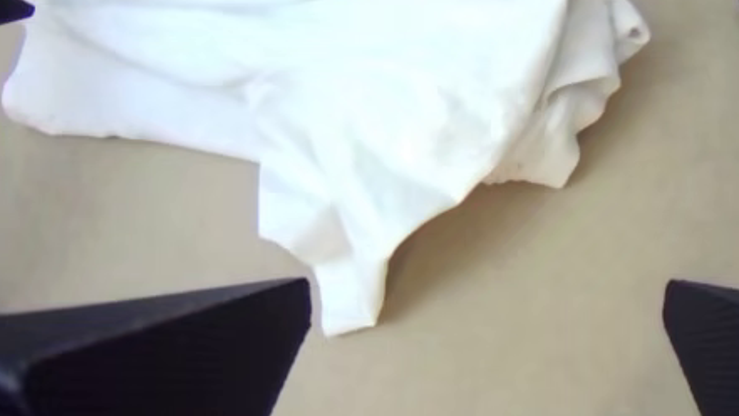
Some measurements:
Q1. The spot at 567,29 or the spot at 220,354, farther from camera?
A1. Farther: the spot at 567,29

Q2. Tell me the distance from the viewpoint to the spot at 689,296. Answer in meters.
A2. It's roughly 0.091 m from the lens.

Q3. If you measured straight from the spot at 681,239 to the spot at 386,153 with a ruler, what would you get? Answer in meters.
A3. About 0.173 m apart.

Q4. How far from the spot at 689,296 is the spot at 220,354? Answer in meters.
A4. The distance is about 0.079 m.

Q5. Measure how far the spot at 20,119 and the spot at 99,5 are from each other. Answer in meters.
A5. Around 0.181 m, point to point.

